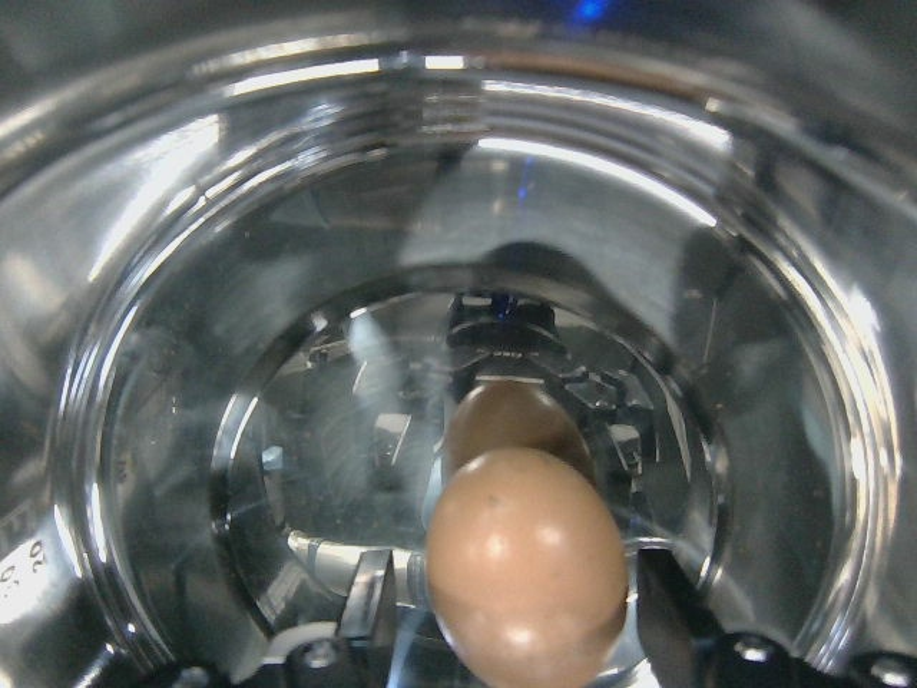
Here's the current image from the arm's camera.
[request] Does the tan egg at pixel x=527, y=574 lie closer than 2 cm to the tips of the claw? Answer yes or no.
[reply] no
